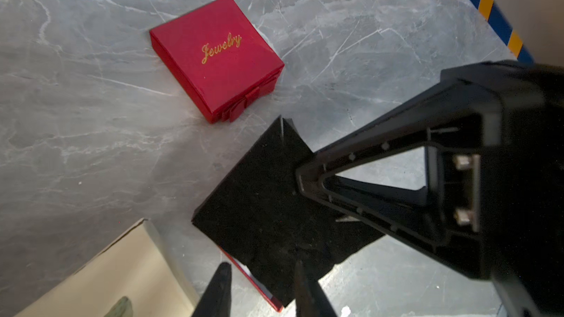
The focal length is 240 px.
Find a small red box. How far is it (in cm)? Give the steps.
Pixel: (210, 46)
Endpoints: (186, 13), (252, 101)
Size in the image = sqrt((252 - 186)^2 + (101 - 13)^2) = 110 px
Physical size ≈ 9.2 cm
Depth = focal length * physical size / size in the image = 240 * 9.2 / 110 = 20.1 cm
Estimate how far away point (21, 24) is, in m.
0.186
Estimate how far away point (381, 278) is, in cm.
21.5
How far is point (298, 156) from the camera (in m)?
0.127
